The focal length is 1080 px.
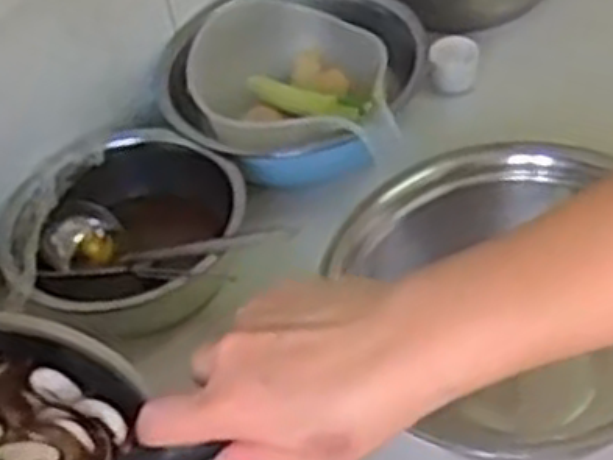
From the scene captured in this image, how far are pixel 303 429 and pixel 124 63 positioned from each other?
0.576 m

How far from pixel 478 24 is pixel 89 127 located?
368 millimetres

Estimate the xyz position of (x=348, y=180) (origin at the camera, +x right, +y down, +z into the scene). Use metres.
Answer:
(0.034, -0.040, 0.879)

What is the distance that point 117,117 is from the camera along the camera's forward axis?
95.0 centimetres

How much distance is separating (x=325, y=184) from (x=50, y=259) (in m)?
0.225

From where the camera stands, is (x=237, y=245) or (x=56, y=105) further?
(x=56, y=105)

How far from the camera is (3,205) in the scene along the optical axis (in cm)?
85.5

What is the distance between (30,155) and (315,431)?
0.515 metres

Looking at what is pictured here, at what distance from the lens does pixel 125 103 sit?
3.136 ft

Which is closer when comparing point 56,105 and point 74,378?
point 74,378

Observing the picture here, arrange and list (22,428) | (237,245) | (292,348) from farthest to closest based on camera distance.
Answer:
(237,245) → (22,428) → (292,348)

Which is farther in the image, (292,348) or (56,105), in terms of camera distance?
(56,105)

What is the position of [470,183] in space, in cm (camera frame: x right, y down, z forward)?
(11.9, -3.4, 78.3)

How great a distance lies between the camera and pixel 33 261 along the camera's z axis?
838 mm

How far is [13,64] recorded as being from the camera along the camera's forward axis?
843 mm

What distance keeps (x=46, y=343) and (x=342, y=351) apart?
0.936 feet

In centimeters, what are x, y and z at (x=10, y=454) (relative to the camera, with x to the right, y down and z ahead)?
(-16.5, 12.6, 61.7)

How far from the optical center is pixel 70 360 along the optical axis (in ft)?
2.125

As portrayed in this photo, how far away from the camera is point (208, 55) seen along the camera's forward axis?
3.197 ft

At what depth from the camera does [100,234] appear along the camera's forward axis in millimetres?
896

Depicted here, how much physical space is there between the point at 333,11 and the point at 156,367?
0.359 m

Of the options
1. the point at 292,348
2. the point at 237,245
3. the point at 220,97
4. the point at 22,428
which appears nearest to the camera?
the point at 292,348

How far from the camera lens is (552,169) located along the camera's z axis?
2.536 ft
